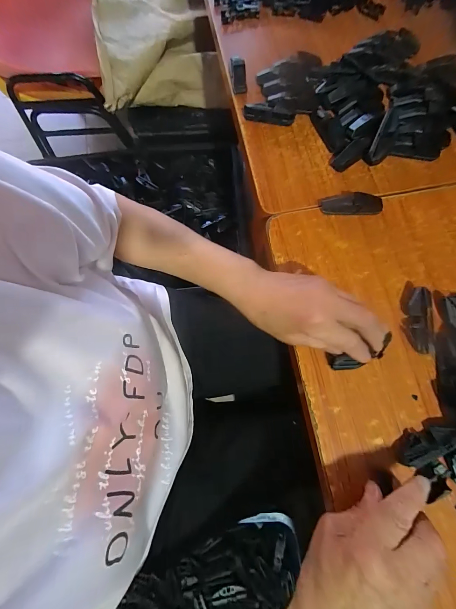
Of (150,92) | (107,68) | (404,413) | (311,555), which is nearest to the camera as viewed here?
(311,555)

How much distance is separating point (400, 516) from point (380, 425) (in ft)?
0.261

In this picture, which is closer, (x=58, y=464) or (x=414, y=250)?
(x=58, y=464)

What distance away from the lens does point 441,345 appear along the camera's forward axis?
1.078 feet

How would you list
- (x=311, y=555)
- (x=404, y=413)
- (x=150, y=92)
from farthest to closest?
1. (x=150, y=92)
2. (x=404, y=413)
3. (x=311, y=555)

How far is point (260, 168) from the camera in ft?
1.221

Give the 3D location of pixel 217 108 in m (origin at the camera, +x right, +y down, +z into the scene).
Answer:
(-0.035, -0.581, 0.752)

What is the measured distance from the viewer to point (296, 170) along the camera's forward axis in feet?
1.227

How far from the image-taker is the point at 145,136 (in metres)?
0.765

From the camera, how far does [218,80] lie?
69.6 cm

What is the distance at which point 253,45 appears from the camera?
44.6 cm

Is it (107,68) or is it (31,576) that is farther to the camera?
(107,68)

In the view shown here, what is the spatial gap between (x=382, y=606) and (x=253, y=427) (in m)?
0.217

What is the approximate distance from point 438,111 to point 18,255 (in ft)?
1.796

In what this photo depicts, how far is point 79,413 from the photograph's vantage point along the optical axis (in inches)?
7.98

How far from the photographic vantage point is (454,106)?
0.389m

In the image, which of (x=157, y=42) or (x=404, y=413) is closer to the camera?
(x=404, y=413)

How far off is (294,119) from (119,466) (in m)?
0.469

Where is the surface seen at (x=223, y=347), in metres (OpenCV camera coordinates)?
(-0.012, 0.068, 0.467)

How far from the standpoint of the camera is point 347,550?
9.73 inches

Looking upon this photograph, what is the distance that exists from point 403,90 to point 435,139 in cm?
8.9

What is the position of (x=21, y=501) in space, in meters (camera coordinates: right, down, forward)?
(-0.116, 0.107, 0.154)

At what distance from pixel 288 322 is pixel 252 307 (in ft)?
0.132
